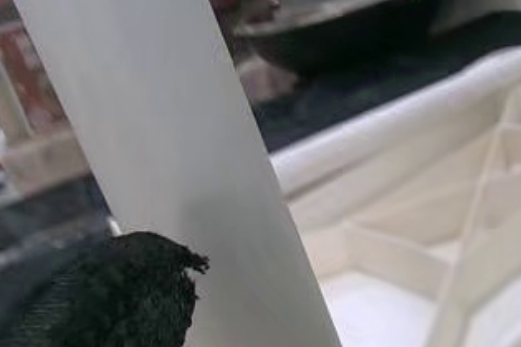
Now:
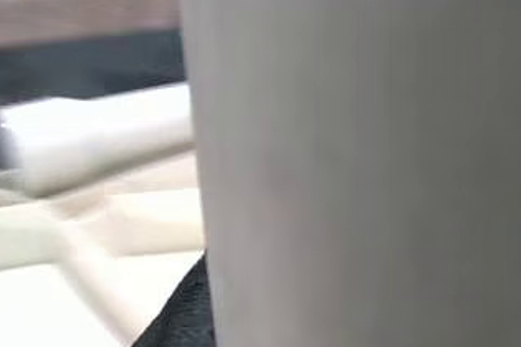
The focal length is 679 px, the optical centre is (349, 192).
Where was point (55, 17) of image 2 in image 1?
hidden
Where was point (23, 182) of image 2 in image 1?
hidden
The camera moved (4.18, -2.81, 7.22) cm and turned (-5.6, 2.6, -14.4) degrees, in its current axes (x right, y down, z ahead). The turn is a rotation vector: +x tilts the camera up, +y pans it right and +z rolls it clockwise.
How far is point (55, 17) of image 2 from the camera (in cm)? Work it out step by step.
Same point in image 1: hidden, so can't triangulate
Depth ≈ 99.8 cm
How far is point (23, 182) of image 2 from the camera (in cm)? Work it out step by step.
Same point in image 1: hidden, so can't triangulate
Depth ≈ 36.3 cm
